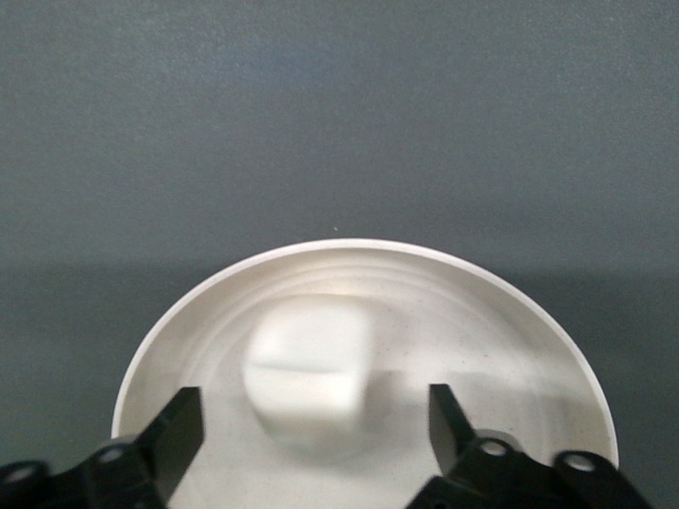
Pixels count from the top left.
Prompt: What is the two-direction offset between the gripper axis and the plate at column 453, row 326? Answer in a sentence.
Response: Move 2 inches to the right and 1 inch up to align with the plate at column 453, row 326.

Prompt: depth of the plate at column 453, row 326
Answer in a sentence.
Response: I'd estimate 7 inches.

